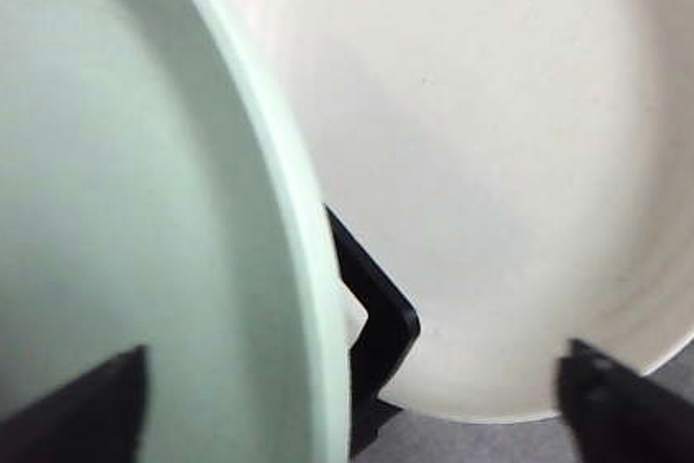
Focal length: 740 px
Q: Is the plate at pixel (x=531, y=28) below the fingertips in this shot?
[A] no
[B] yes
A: A
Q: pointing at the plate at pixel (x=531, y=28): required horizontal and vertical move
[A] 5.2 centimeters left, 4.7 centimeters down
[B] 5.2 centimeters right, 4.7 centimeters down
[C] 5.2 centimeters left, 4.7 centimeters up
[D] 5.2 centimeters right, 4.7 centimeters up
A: D
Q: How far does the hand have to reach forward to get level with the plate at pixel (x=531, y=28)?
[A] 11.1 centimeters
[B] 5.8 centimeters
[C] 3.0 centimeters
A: A
